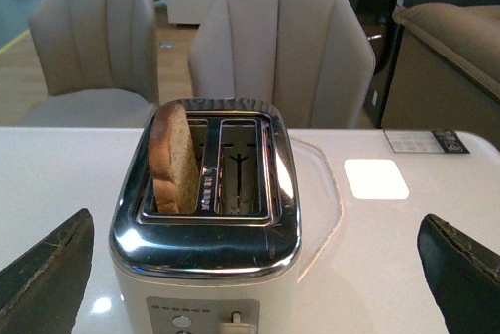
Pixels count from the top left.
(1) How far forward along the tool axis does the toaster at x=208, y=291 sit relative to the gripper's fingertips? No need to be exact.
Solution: 4 inches from the fingertips.
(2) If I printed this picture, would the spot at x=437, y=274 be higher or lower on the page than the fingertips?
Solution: The spot at x=437, y=274 is lower in the picture.
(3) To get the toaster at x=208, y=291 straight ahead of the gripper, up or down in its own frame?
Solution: Move the gripper down.
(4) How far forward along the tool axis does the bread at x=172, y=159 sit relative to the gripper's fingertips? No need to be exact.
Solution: 8 inches from the fingertips.
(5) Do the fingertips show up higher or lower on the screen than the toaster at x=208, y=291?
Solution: In the shot, the fingertips appear higher than the toaster at x=208, y=291.
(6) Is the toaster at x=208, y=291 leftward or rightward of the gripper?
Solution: Should be left.
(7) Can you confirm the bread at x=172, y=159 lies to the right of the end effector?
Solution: No
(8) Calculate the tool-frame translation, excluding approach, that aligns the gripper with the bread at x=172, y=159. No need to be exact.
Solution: Move the gripper 2 inches to the left and 4 inches down.
